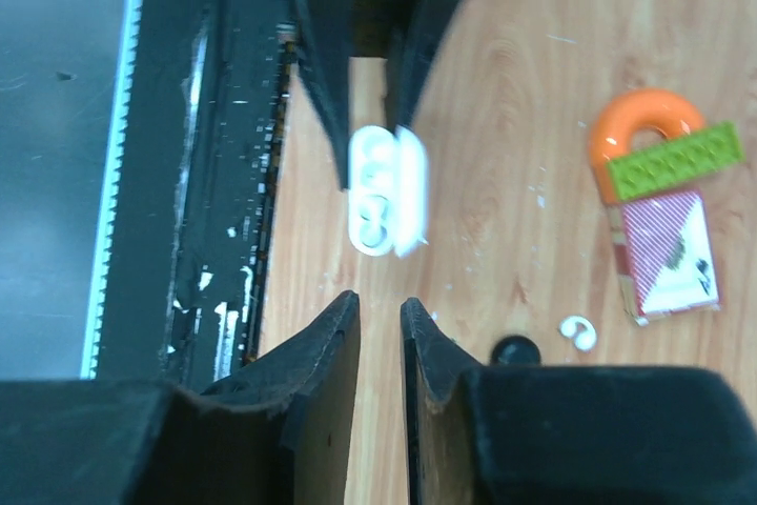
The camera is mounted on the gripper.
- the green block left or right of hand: Right
